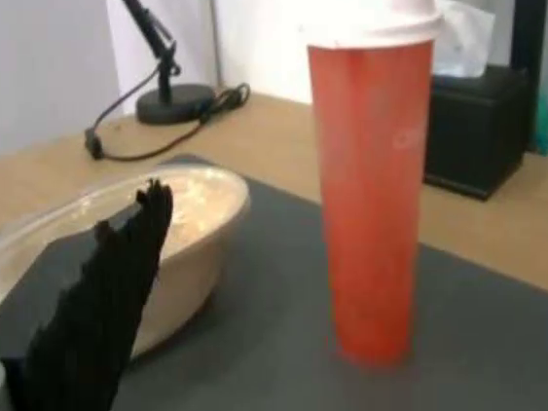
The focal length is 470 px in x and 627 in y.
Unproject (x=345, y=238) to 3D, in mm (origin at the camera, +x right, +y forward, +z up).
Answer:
(46, 301, -16)

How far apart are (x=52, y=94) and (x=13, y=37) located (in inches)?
5.03

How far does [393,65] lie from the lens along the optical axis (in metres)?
0.257

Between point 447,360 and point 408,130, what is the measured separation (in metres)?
0.144

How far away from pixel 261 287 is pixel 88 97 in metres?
1.020

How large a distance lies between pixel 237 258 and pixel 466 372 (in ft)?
0.792

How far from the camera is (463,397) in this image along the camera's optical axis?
31.0cm

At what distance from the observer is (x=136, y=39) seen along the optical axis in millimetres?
1242

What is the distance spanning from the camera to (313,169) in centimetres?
64.8

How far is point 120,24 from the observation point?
127.4 cm

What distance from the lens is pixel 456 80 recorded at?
1.753ft

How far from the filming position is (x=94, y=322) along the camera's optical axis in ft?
0.313

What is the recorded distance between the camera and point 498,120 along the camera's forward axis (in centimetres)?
50.1

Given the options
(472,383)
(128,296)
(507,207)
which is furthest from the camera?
(507,207)

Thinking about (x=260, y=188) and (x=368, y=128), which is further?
(x=260, y=188)

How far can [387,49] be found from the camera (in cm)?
25.4

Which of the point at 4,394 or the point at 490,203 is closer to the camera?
the point at 4,394

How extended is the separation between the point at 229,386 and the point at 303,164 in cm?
35.2

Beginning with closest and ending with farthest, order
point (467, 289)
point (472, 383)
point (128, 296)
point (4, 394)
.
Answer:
1. point (4, 394)
2. point (128, 296)
3. point (472, 383)
4. point (467, 289)

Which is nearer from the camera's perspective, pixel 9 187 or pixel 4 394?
pixel 4 394

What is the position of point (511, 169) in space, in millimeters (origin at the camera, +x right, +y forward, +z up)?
(296, 557, 34)

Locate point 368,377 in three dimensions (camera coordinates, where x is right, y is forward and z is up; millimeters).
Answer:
(69, 337, -93)

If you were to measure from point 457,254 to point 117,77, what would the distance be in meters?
1.123
